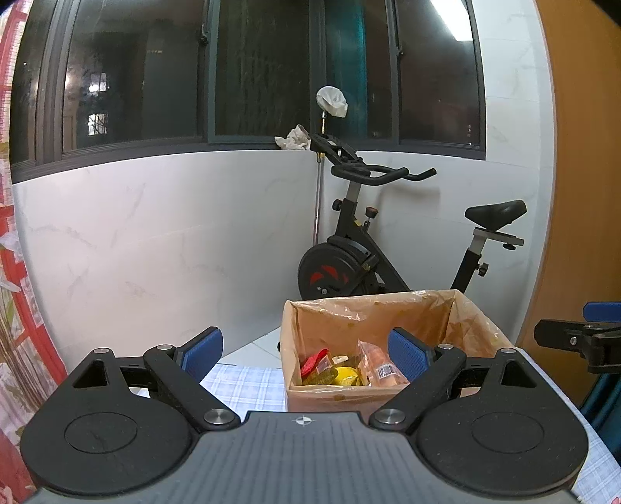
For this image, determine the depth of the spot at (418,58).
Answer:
45.6 inches
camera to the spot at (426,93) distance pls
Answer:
47.3 inches
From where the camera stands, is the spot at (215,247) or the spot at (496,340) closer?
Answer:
the spot at (496,340)
